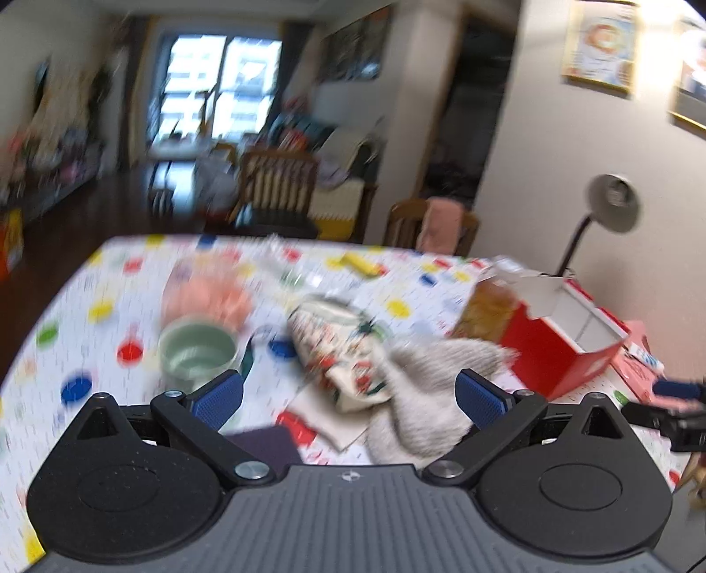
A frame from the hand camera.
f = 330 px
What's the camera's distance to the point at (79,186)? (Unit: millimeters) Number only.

2638

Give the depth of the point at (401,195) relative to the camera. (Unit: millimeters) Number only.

2295

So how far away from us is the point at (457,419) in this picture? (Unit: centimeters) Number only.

32.6

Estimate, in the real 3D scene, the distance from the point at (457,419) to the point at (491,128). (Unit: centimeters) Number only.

356.3

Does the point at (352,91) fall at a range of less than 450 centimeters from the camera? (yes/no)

yes

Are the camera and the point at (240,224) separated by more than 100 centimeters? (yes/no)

yes

